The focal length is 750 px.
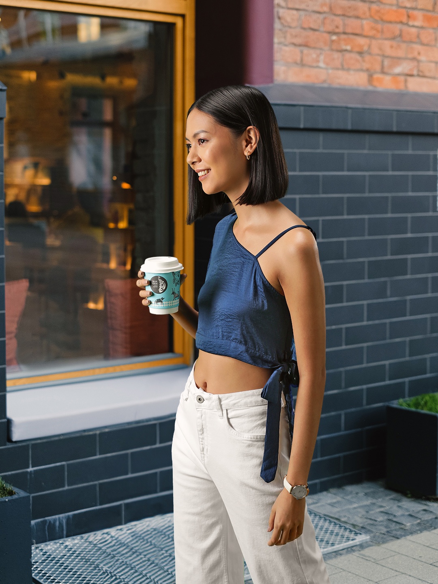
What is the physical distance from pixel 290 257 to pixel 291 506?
664mm

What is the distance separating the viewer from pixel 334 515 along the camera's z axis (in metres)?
4.25

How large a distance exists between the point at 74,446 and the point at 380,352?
2.08 m

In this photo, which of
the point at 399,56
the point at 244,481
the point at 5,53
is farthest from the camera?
the point at 399,56

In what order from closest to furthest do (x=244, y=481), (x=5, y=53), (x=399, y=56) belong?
1. (x=244, y=481)
2. (x=5, y=53)
3. (x=399, y=56)

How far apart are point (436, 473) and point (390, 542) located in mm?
706

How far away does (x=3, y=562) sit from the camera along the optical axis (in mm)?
2918

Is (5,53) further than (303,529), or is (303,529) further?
(5,53)

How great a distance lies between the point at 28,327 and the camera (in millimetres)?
4355

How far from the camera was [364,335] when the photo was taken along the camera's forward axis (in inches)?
187

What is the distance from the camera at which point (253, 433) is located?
6.79 feet

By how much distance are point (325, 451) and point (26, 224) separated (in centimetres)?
229

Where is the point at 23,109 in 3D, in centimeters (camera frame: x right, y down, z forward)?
(-110, -103, 422)

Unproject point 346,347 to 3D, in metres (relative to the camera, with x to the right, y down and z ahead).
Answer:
(0.80, 0.35, 4.68)

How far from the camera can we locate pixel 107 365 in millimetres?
4590

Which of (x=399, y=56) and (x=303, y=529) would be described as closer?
(x=303, y=529)

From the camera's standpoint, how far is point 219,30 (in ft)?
14.5

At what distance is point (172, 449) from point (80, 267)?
242 centimetres

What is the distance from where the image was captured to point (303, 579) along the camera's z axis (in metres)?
2.07

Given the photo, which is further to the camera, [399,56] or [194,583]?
[399,56]

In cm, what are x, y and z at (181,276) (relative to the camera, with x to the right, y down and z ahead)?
(-12, -5, 238)

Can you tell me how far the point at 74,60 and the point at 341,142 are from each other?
1.67 meters

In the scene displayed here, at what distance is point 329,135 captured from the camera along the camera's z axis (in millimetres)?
4520
